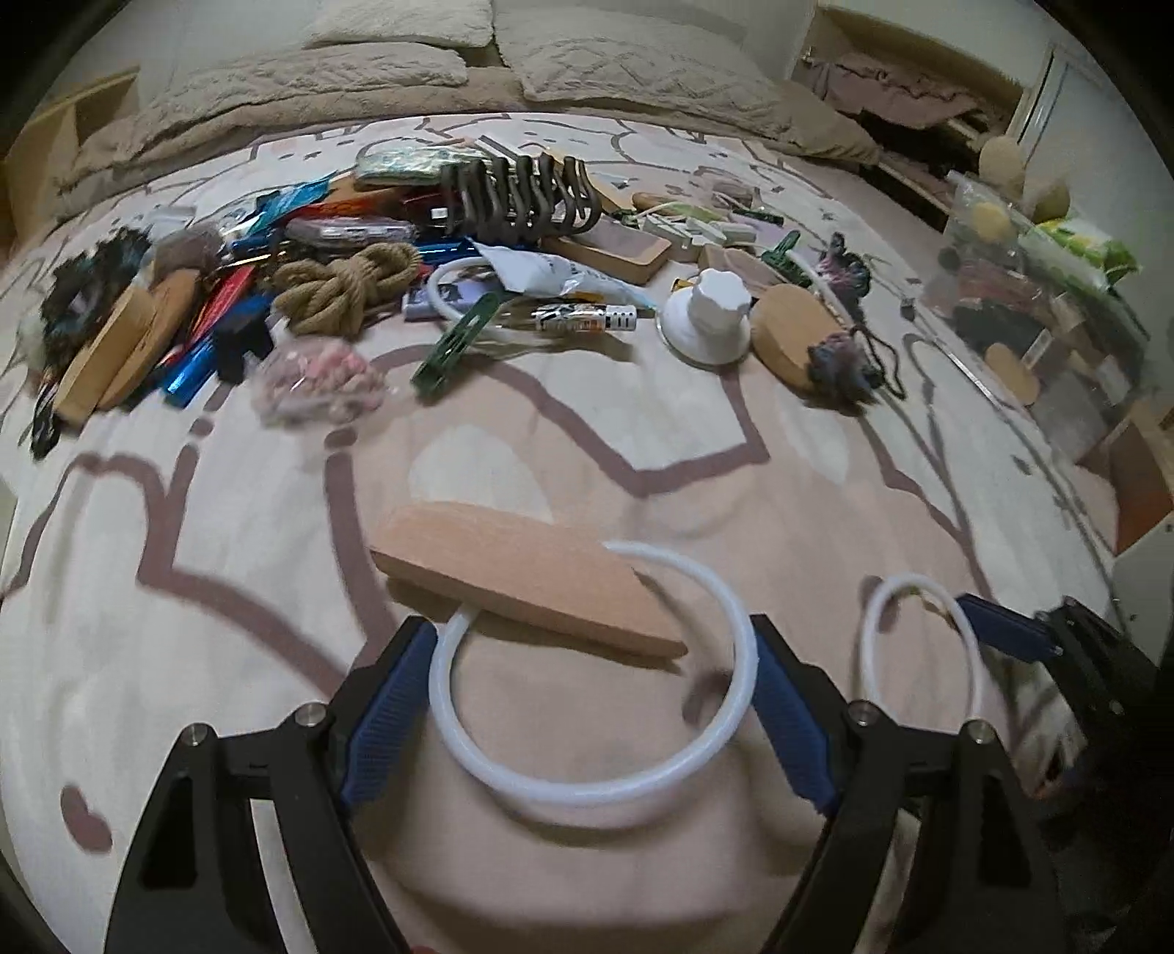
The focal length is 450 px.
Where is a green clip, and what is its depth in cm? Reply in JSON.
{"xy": [430, 379], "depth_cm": 17.1}
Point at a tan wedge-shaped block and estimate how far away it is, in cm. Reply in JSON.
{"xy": [519, 568], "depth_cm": 11.1}
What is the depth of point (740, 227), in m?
0.305
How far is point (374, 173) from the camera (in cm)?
22.8
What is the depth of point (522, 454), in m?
0.166
